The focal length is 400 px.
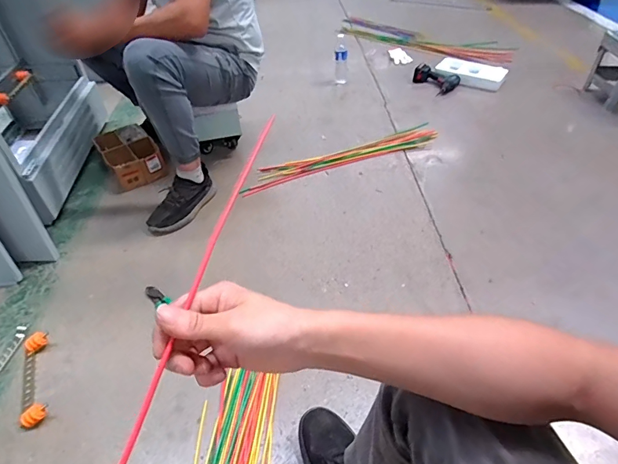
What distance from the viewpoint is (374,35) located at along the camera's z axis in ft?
7.88

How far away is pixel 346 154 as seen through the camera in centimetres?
152.4

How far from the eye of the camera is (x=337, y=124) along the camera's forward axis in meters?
1.69

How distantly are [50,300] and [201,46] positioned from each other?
2.673 feet

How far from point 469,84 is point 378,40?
779 mm

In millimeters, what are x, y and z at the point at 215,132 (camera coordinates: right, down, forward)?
(-335, -358, 1426)

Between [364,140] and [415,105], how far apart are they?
321mm

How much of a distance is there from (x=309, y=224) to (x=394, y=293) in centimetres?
36.0

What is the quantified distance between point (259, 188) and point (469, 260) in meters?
0.72

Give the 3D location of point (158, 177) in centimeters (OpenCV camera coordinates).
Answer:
(-54.4, -19.6, 142.9)

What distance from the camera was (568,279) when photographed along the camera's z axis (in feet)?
3.61

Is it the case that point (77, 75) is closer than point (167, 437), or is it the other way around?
point (167, 437)

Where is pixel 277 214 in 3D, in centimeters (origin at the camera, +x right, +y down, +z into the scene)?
(-10.5, -5.7, 131.4)

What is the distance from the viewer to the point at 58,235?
1243mm

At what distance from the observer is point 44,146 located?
1233mm

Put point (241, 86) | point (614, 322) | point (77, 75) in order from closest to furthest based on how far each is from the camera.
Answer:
point (614, 322), point (241, 86), point (77, 75)

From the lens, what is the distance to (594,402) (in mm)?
301

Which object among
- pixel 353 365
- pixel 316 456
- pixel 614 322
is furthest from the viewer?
pixel 614 322

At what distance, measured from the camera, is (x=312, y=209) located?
1328 mm

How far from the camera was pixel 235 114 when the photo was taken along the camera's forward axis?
1.42m

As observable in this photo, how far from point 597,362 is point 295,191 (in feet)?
3.76

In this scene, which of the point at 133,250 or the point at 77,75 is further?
the point at 77,75

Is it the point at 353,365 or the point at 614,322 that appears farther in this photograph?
the point at 614,322
